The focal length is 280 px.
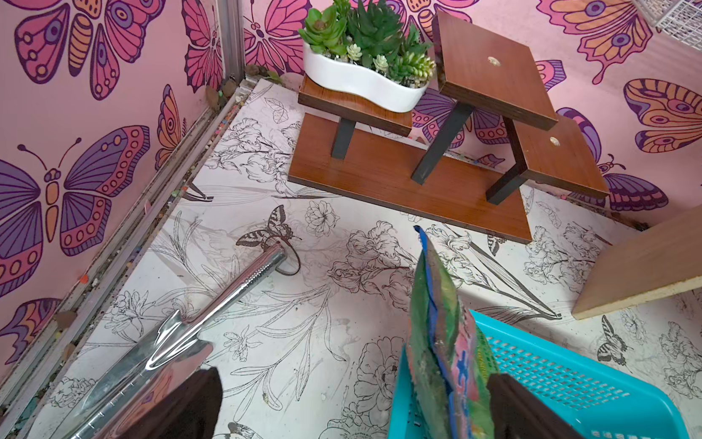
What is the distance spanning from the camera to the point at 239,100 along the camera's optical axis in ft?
1.765

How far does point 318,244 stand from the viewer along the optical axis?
42.4cm

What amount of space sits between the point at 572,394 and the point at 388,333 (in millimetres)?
261

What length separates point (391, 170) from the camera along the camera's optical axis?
51.8 cm

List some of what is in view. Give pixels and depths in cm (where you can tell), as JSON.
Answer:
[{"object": "bag", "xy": [440, 343]}, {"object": "steel trowel", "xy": [159, 337], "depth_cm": 31.1}]

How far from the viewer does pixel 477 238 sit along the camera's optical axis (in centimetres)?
51.5

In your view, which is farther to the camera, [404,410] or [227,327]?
[227,327]

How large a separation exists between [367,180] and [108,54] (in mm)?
356

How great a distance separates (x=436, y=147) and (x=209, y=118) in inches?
16.14

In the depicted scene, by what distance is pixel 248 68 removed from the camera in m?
0.586

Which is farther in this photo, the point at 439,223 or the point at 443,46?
the point at 439,223

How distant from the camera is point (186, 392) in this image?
82 mm

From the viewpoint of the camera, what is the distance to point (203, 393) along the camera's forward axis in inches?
3.28

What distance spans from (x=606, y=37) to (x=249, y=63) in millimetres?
621

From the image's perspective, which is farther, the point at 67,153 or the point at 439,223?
the point at 439,223

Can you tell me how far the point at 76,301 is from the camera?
352 mm

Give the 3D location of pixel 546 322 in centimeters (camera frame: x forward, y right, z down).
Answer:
(46.5, 32.8, 16.2)

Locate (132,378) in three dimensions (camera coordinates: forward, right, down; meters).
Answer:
(0.286, -0.220, 0.150)
